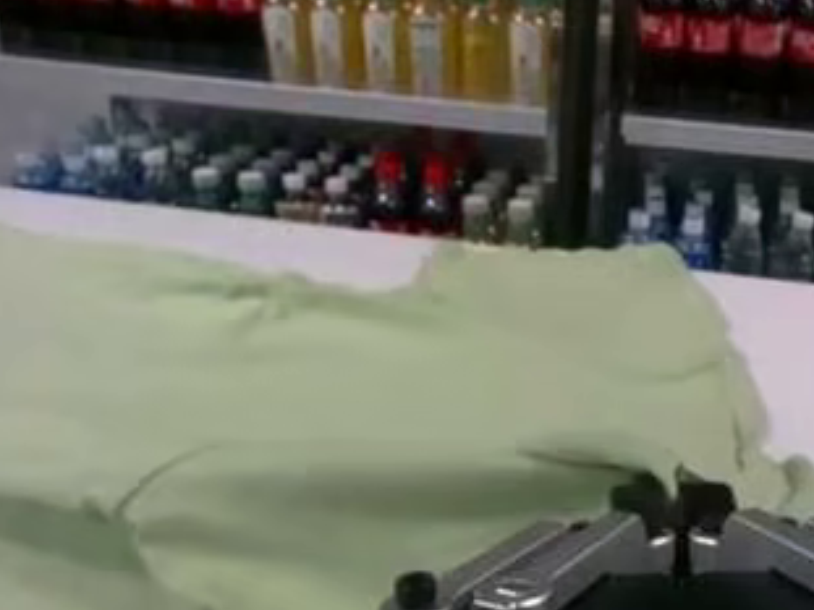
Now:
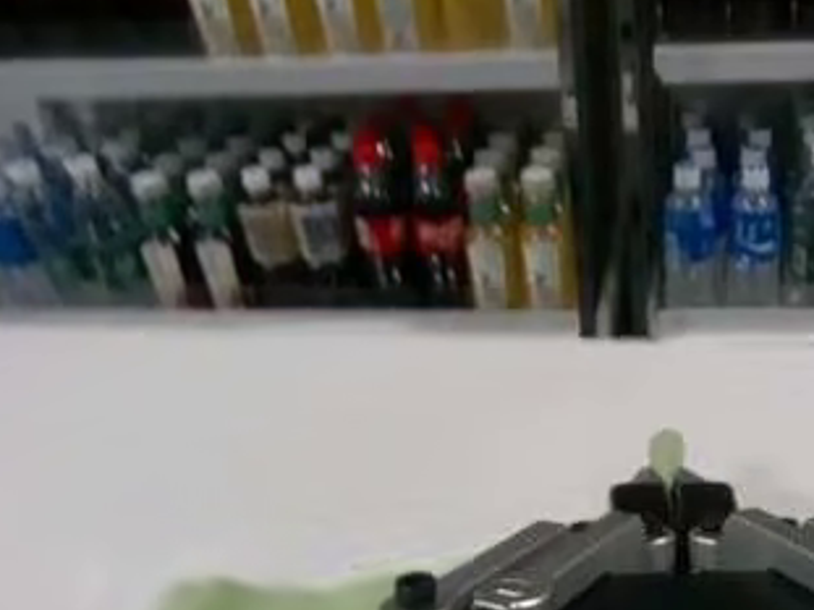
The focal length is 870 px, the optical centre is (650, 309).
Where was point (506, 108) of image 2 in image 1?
[502, 151]
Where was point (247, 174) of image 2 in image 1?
[287, 177]
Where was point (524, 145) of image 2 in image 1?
[513, 181]
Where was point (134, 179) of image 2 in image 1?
[194, 170]
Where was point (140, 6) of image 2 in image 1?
[226, 36]
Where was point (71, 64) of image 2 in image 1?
[164, 73]
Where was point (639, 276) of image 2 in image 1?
hidden
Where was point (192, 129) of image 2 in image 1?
[242, 138]
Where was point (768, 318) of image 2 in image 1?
hidden
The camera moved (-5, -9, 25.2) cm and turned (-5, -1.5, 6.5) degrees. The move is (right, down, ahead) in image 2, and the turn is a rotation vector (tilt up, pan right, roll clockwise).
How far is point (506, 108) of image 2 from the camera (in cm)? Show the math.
Same point in image 1: (502, 151)
Lens distortion: small
Corrected for the turn = (502, 151) rotated by (5, 1.5, -6.5) degrees = (501, 89)
Disparity in y = 89 - 108 = -19 px
Pixels from centre = 89 - 309 = -220 px
Depth = (focal length × move down - pixels from centre × move ahead) / disparity = (870 × (-9) - (-220) × 25.2) / (-19) = (-7830 - (-5544)) / (-19) = -2286 / (-19) = 120.3 cm
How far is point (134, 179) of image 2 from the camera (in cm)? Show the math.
Same point in image 1: (194, 170)
Lens distortion: small
Corrected for the turn = (194, 170) rotated by (5, 1.5, -6.5) degrees = (199, 145)
Disparity in x = 199 - 134 = 65 px
Pixels from centre = 199 - 650 = -451 px
Depth = (focal length × move right - pixels from centre × move ahead) / disparity = (870 × (-5) - (-451) × 25.2) / 65 = (-4350 - (-11365.2)) / 65 = 7015.2 / 65 = 107.9 cm
